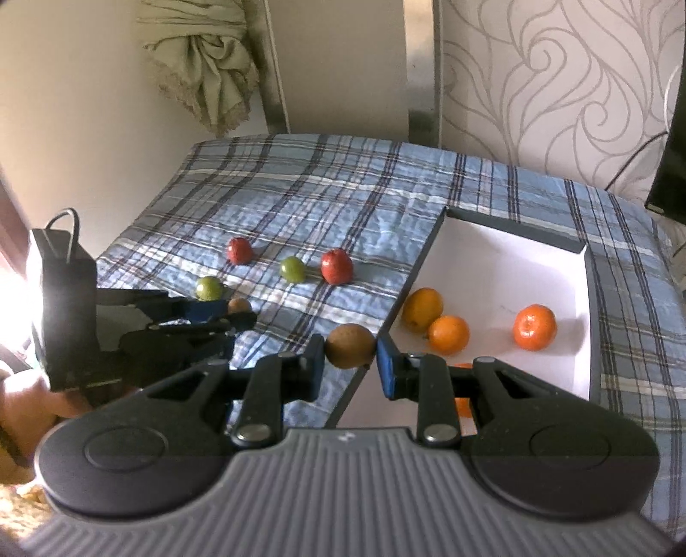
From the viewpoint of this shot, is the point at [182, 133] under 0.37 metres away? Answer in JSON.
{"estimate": false}

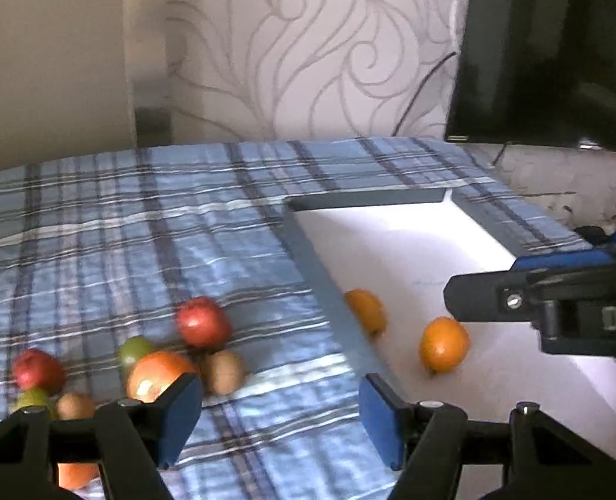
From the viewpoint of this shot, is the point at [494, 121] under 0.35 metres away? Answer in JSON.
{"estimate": false}

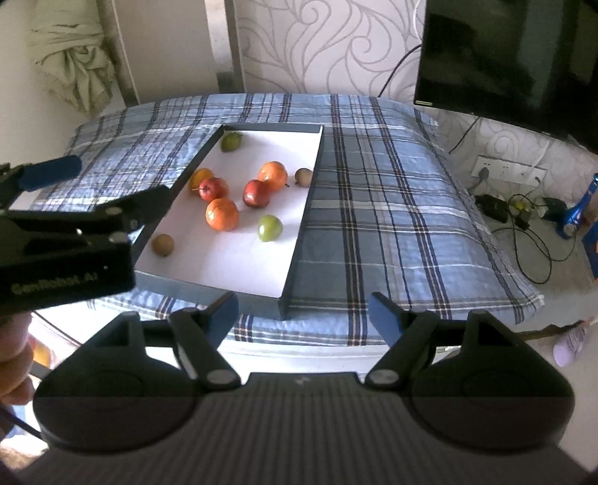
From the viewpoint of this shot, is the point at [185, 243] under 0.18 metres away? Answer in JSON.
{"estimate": false}

